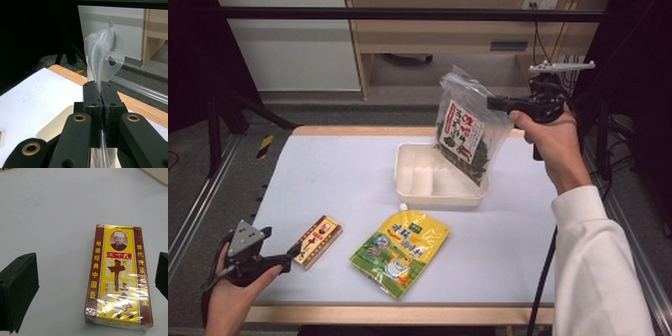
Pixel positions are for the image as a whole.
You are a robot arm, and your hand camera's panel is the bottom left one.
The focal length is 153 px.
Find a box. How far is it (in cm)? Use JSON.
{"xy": [119, 280], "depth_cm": 15.1}
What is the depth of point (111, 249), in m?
0.176
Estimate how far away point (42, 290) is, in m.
0.175
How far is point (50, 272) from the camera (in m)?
0.189
